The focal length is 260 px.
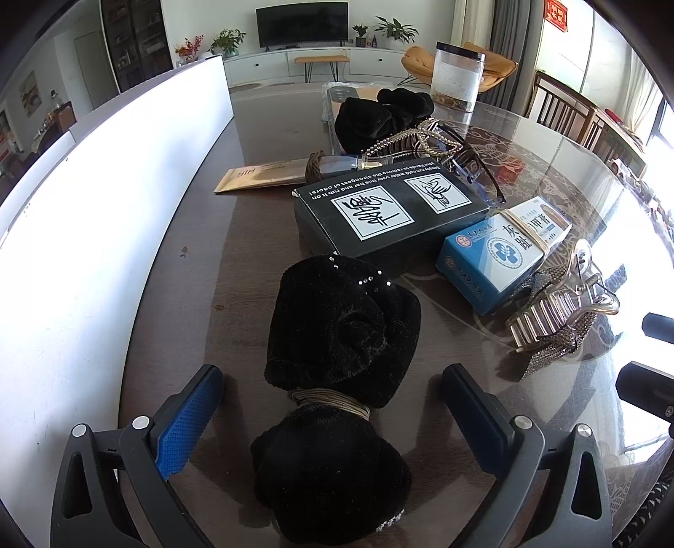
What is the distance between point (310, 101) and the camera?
28.9cm

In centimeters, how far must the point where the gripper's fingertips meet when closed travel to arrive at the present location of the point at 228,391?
5.4

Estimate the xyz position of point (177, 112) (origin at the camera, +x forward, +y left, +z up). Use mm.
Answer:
(140, 120, 140)

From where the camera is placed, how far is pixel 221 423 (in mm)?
96

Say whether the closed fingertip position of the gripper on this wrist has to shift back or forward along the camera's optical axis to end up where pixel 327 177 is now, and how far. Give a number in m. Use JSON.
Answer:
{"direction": "forward", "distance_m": 0.028}

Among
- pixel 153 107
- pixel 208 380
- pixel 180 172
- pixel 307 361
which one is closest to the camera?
pixel 307 361

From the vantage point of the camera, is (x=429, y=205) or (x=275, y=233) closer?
(x=429, y=205)

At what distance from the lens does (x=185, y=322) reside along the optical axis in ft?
0.398

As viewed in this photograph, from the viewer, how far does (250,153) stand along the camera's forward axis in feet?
0.686

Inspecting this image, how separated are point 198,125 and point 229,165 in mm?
55

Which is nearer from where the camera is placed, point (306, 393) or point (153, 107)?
point (306, 393)

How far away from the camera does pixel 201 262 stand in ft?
0.464

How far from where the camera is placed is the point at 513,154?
0.232 m

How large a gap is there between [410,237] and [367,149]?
97 millimetres

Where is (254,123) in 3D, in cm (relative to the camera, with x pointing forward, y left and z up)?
(25.3, 9.1, 20.1)

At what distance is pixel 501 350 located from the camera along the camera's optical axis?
111mm

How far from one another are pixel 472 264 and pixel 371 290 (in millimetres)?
57

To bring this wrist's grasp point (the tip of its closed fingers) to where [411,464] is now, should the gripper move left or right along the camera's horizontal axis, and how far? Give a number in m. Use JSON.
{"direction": "right", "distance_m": 0.034}

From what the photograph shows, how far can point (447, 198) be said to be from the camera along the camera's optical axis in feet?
0.398

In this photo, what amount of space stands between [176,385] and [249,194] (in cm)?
13.6

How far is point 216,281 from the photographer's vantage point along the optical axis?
0.134 metres

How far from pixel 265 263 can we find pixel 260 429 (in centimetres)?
8.6

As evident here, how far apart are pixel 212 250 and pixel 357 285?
10.6 cm

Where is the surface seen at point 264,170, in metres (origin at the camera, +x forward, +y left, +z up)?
(0.176, 0.050, 0.091)

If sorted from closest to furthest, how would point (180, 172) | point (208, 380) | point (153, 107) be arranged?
1. point (208, 380)
2. point (153, 107)
3. point (180, 172)

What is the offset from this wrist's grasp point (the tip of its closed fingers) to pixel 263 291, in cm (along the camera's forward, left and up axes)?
(0.0, 3.5, 3.5)

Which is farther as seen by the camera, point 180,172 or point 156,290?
point 180,172
